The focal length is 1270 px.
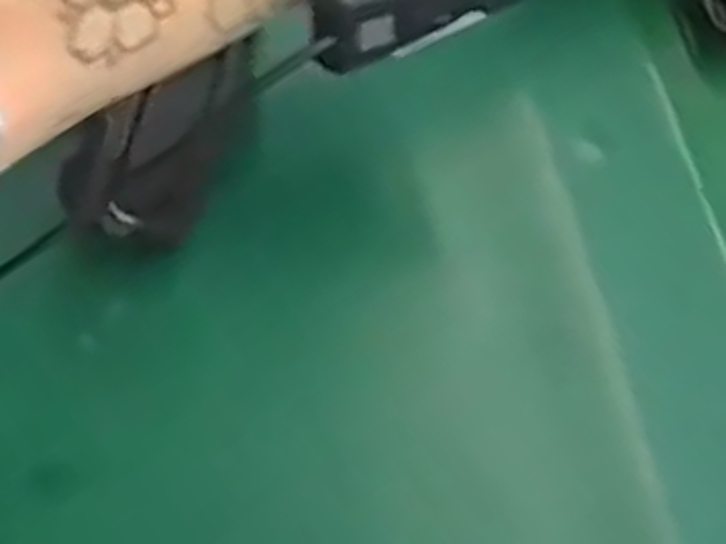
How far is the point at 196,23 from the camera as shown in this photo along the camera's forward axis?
0.357m

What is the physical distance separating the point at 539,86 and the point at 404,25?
18.5 centimetres

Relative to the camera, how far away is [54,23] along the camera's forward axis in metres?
0.326

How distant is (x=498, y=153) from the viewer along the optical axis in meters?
0.546

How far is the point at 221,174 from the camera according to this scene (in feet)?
1.494

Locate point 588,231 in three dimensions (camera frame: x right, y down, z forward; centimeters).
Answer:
(9.3, -1.7, 53.2)

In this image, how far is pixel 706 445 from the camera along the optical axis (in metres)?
0.486

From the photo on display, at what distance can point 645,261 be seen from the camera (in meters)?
0.522

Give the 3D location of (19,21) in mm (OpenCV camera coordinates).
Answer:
(-88, -64, 319)

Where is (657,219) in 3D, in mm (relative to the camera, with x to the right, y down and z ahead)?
(120, -22, 524)

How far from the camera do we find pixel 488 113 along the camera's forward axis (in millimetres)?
550

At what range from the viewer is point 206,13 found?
14.08 inches

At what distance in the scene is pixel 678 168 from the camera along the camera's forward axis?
52.3cm

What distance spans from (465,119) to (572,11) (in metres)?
0.064
